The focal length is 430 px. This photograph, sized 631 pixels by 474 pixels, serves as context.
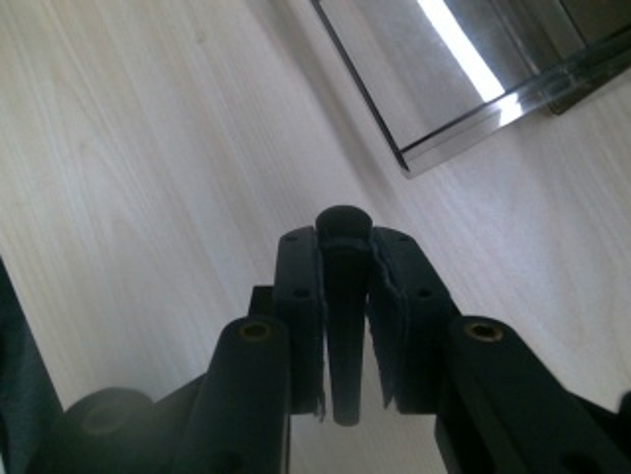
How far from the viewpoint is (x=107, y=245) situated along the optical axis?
215 millimetres

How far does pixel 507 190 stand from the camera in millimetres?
185

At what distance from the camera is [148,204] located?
0.212m

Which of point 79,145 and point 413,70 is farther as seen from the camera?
point 79,145

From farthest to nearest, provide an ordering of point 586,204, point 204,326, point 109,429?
point 204,326 → point 586,204 → point 109,429

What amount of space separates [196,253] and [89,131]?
8.6 centimetres

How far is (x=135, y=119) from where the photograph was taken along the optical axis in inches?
8.39

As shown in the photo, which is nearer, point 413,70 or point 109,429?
point 109,429

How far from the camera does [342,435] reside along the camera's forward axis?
197 millimetres

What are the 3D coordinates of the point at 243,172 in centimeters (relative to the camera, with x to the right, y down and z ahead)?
(-3.4, -3.1, 20.4)

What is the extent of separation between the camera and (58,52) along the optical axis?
22.0 cm

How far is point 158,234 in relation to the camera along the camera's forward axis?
0.211 meters

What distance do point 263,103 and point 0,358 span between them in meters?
0.252

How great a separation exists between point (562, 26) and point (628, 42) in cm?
6.2

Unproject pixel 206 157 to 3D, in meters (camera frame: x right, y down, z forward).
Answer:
(-0.053, -0.039, 0.207)

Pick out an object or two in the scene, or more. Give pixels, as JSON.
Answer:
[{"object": "slim black rod", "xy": [342, 305]}]

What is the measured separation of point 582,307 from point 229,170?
0.546ft

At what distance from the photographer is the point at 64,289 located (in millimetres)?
219
